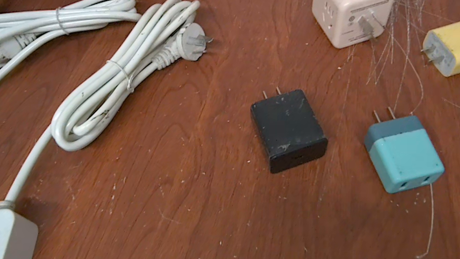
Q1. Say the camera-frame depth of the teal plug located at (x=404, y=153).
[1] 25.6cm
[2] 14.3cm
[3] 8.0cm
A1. 1

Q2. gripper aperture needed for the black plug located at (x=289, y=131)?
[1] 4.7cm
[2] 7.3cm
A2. 1

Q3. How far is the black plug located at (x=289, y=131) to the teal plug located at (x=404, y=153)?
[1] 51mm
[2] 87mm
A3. 2

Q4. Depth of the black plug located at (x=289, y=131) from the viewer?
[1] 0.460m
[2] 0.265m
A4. 2

